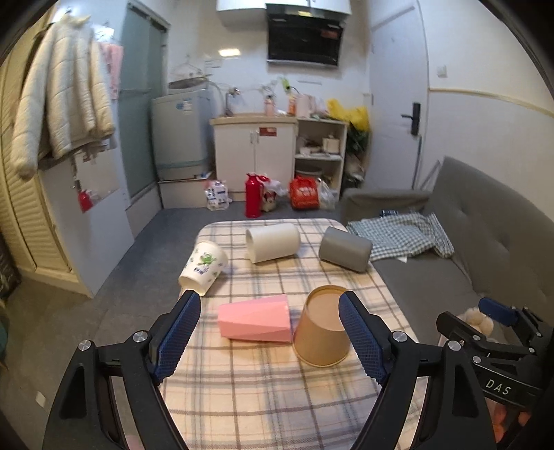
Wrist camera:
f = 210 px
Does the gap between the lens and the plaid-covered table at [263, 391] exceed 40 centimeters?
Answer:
No
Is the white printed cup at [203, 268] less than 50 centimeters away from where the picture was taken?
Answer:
Yes
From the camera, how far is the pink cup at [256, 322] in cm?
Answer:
26.2 centimeters
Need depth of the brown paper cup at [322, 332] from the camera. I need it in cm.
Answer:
21.8 centimeters
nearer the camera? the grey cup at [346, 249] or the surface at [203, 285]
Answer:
The surface at [203, 285]
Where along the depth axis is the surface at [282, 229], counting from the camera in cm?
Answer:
43.3 centimeters
